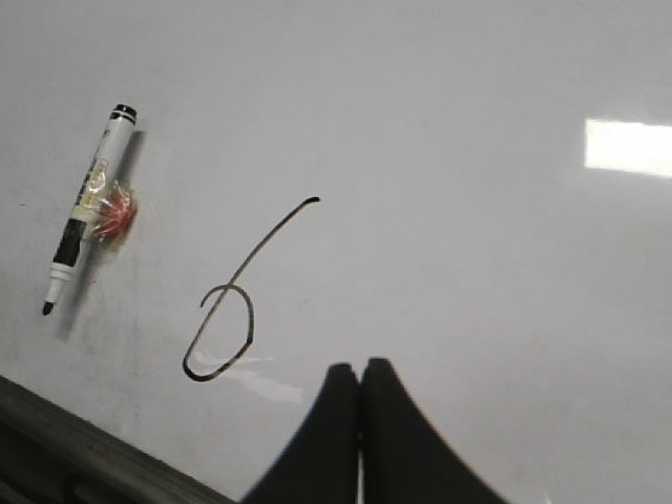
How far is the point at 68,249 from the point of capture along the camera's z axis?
1.202ft

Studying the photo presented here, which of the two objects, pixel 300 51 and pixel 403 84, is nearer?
pixel 403 84

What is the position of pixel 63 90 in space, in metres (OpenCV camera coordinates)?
(-0.217, -0.130, 0.485)

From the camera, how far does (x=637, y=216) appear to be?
25.0 centimetres

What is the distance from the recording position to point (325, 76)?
0.361 metres

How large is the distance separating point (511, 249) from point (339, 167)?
10.9 centimetres

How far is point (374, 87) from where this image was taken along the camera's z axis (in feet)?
1.110

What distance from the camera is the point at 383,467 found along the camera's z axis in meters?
0.078

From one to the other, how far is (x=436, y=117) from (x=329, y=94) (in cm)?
7.5

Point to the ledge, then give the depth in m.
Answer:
(79, 453), 0.338 m

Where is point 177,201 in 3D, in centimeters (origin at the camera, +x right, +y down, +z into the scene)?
(-10.0, -3.2, 37.8)

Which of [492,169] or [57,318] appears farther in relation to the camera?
[57,318]

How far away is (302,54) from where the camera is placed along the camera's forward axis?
379 millimetres

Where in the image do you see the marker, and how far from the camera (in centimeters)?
[85, 210], 37.4 centimeters

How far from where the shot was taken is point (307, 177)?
33.5 centimetres

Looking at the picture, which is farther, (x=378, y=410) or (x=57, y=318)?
(x=57, y=318)

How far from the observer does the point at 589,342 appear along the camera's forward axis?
0.241 meters

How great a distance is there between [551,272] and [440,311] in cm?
5.2

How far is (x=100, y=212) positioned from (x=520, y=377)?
270mm
